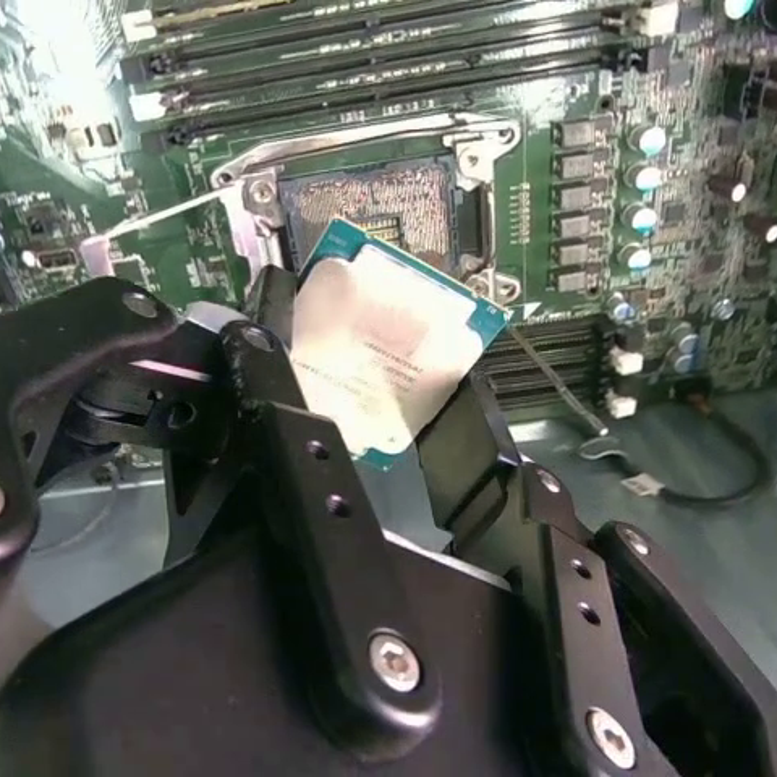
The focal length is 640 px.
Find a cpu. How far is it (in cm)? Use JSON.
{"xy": [384, 347], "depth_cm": 14.3}
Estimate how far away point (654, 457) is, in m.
0.25
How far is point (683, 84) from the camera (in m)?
0.20
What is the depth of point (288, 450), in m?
0.08
